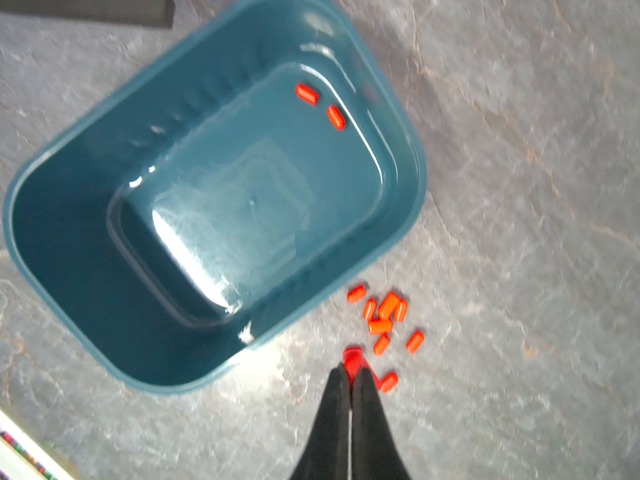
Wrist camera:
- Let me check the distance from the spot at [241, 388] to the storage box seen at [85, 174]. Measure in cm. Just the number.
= 20.1
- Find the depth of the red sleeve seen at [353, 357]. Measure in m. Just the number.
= 0.246
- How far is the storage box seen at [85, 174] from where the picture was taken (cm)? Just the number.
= 19.7
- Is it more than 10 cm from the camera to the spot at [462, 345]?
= yep
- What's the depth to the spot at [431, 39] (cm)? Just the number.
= 21.6
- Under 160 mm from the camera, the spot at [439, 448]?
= nope
